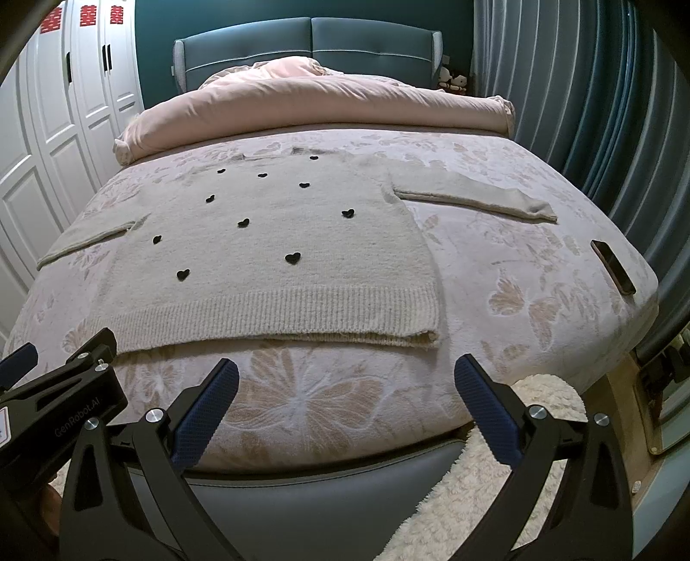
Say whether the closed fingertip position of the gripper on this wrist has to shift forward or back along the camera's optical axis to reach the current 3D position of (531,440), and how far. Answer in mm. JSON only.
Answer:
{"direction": "back", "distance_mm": 78}

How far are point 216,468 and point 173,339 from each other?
0.481 ft

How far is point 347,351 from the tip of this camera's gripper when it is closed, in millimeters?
133

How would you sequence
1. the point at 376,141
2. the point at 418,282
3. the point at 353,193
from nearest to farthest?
the point at 418,282
the point at 353,193
the point at 376,141

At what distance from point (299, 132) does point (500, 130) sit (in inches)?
38.23

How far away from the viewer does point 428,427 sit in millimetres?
217

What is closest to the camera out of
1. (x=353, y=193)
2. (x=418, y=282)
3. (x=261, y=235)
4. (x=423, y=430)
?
(x=423, y=430)

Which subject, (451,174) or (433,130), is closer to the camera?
(451,174)

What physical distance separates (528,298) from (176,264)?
50.1 centimetres

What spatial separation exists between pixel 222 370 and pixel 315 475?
17.9 centimetres

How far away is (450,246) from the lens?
37.5 centimetres

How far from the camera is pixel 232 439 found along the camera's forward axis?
20.1 centimetres

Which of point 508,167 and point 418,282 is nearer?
point 418,282

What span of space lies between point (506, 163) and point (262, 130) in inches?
33.04

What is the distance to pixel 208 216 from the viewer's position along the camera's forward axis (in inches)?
16.12

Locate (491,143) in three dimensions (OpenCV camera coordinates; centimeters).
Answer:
(58.9, -54.8, 83.9)

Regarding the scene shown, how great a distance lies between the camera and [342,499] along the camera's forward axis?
18.0 cm

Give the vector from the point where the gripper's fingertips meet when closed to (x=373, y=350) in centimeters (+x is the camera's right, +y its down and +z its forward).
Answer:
(2.8, 3.3, 12.9)

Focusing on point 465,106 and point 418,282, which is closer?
point 418,282

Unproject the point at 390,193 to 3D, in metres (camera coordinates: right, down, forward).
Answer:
(0.079, -0.149, 0.435)

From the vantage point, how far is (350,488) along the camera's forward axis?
0.188 metres

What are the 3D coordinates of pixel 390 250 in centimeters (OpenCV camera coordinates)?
(6.1, -4.1, 34.6)

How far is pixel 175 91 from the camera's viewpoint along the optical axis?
128.6 centimetres

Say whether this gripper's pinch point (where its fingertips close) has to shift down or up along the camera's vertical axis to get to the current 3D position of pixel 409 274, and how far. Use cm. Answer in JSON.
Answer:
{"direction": "up", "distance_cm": 4.4}

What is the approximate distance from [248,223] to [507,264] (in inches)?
15.97

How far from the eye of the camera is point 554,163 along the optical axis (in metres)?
1.108

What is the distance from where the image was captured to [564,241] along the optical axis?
0.409 metres
